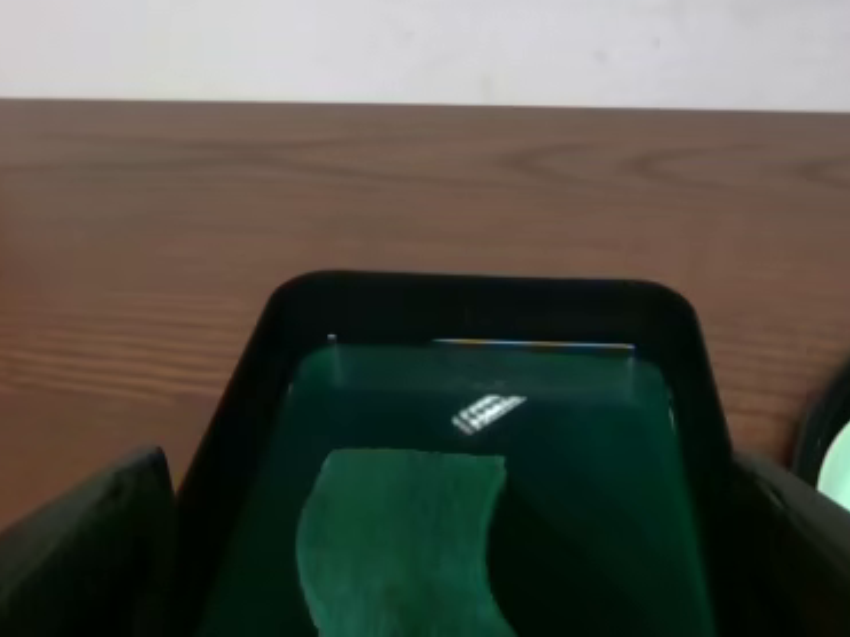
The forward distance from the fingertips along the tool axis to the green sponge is 0.140 m.
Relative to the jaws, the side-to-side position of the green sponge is 0.017 m left.
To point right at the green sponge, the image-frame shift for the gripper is down.
